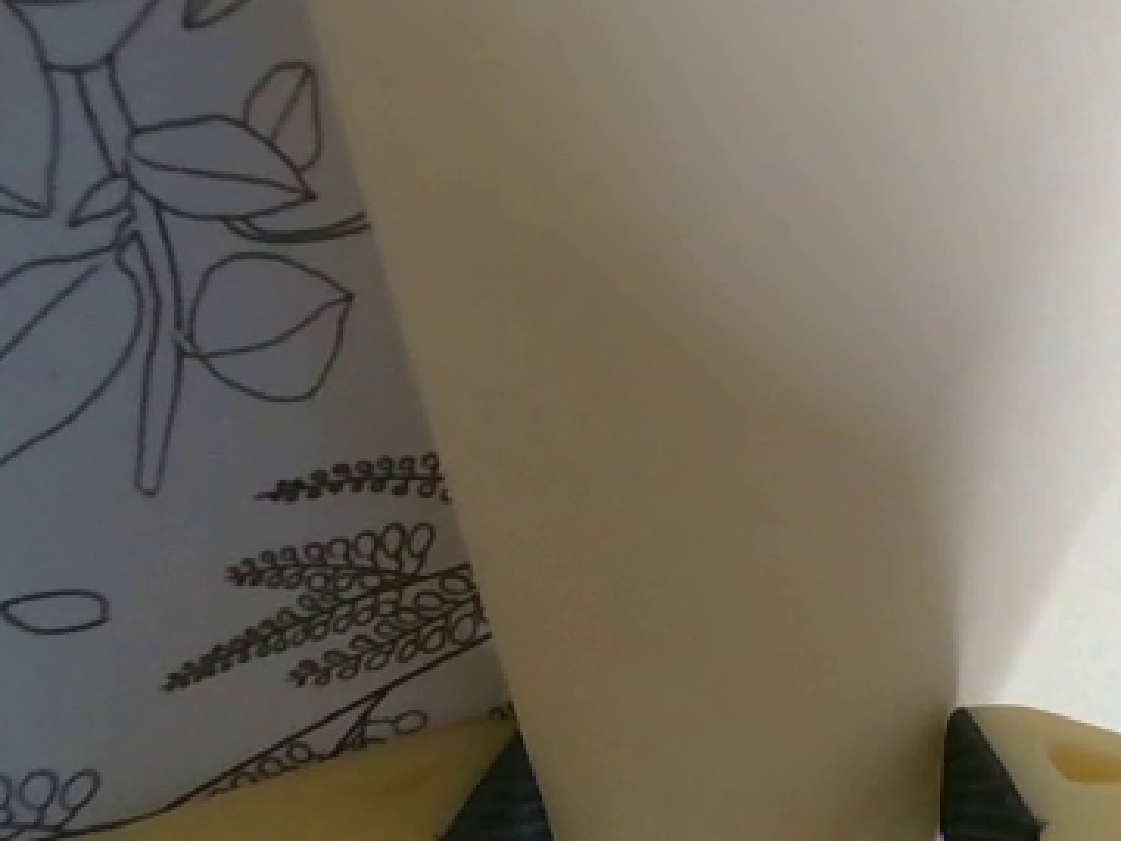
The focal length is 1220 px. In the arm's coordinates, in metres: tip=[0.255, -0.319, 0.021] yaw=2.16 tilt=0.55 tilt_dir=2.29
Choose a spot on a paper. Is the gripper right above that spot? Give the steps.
Paper: at (832, 191)
Where the gripper would land: (737, 756)
Error right in the image ≈ 0.008 m
Error up in the image ≈ 0.044 m
Image right, in the arm's axes = (cos(yaw), sin(yaw)) = (cos(2.16), sin(2.16)) = (-0.556, 0.831)
Image up, in the arm's axes = (-sin(yaw), cos(yaw)) = (-0.831, -0.556)
Move = error right · image right + error up · image up = 0.008 · (-0.556, 0.831) + 0.044 · (-0.831, -0.556) = (-0.041, -0.018) m
New position = tip + move = (0.255, -0.319) + (-0.041, -0.018) = (0.214, -0.337) m
Distance to move = √((-0.041)² + (-0.018)²) = 0.045 m
Lined up (within 0.02 m)? 0.045 ≥ 0.02, so no
